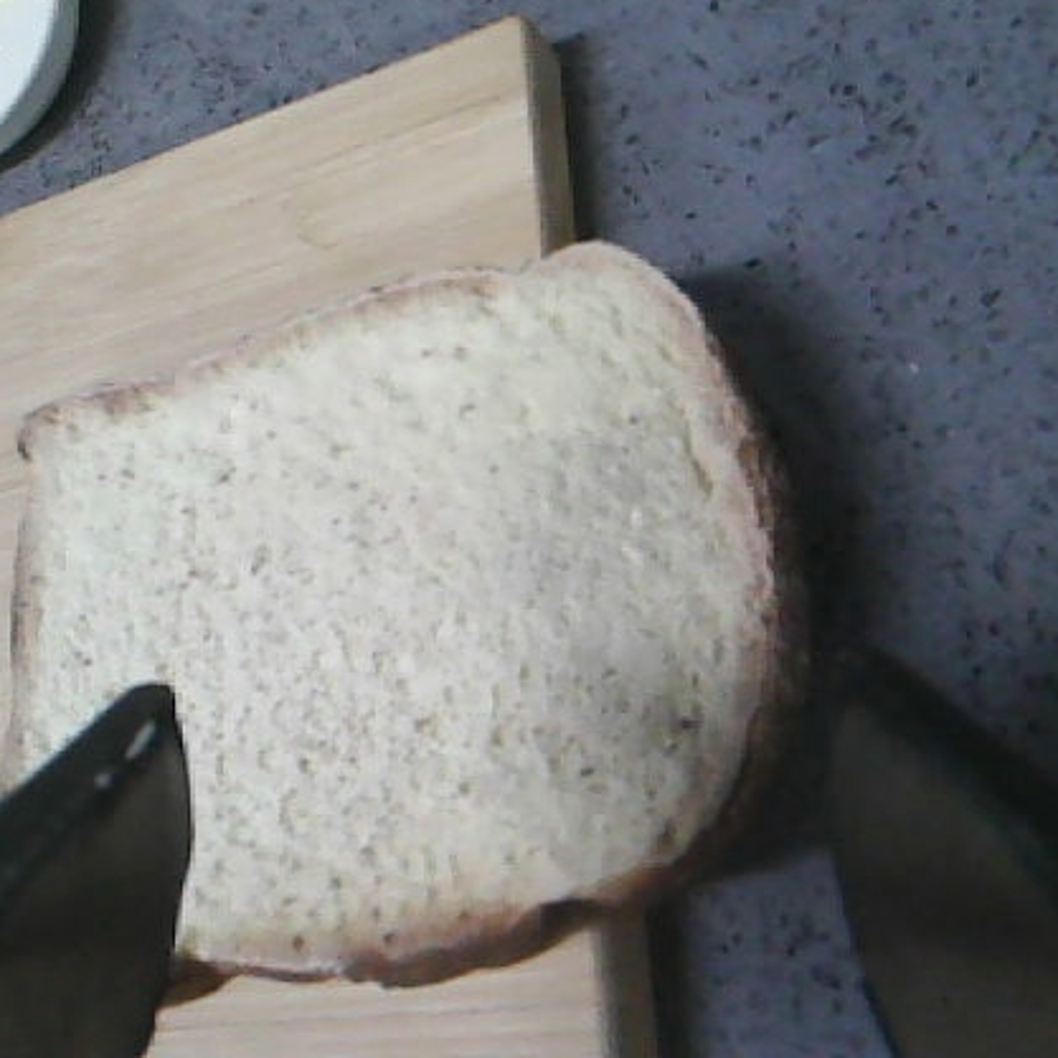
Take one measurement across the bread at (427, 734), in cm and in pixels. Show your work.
True span: about 10.9 cm
Opposite edges: (285, 326), (505, 956)
Span in the image = sqrt((505 - 285)^2 + (956 - 326)^2) = 667 px
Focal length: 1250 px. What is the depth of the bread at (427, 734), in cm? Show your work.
Distance from the camera = focal length * true span / span in the image = 1250 * 10.9 / 667 = 20.4 cm
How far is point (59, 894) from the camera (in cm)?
8.4
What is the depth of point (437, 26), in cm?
27.8
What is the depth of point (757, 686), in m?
0.16
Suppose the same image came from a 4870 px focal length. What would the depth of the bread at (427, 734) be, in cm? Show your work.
Distance from the camera = focal length * true span / span in the image = 4870 * 10.9 / 667 = 79.6 cm
